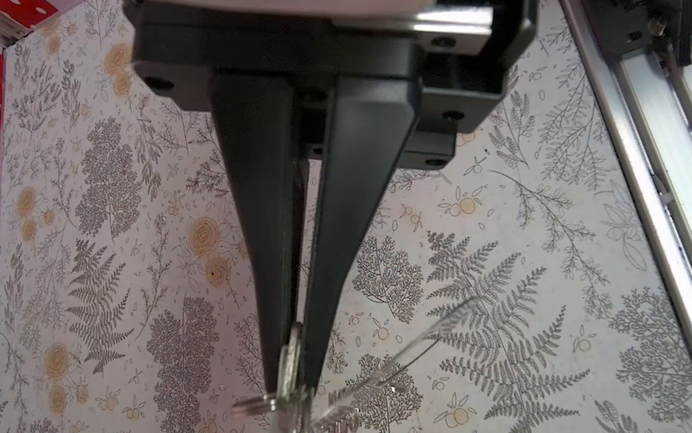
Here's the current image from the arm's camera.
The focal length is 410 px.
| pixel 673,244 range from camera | 31.5 centimeters. |
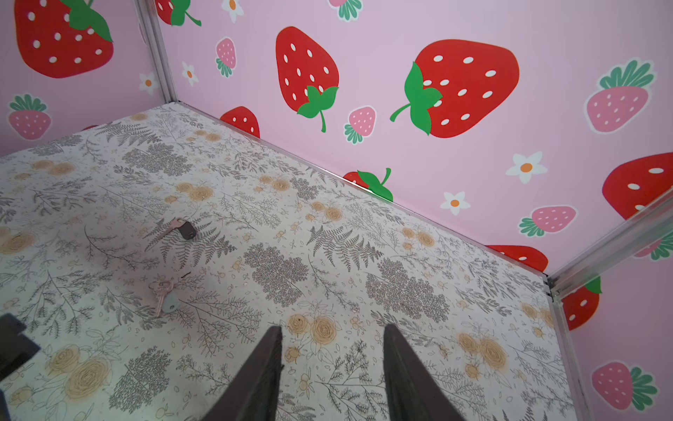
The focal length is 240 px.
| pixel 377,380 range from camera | 33.1 centimeters. |
